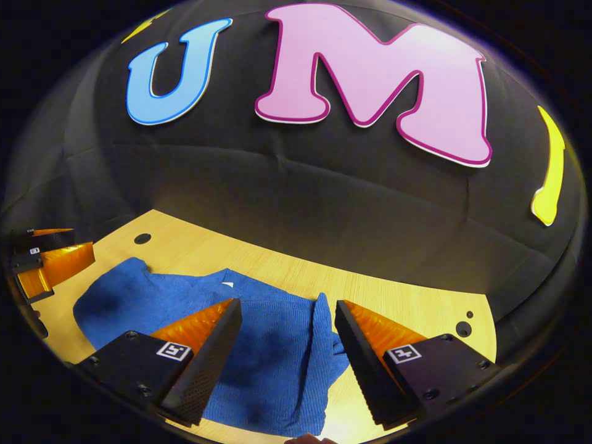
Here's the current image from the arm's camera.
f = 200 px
(1) Work out which of the spot at pixel column 219, row 198 and the spot at pixel column 340, row 186 is closer to the camera. Tell me briefly.
Solution: Going with the spot at pixel column 340, row 186.
(2) Which is at less depth: the spot at pixel column 251, row 179 or the spot at pixel column 291, row 333? Tell me briefly.
Solution: Going with the spot at pixel column 291, row 333.
(3) please estimate depth for the spot at pixel column 392, row 309
Tell me briefly.
Solution: That's 0.330 meters.
(4) Compute the depth of the spot at pixel column 304, row 306 in camera coordinates. Tell me briefly.
Solution: 0.319 meters, roughly.
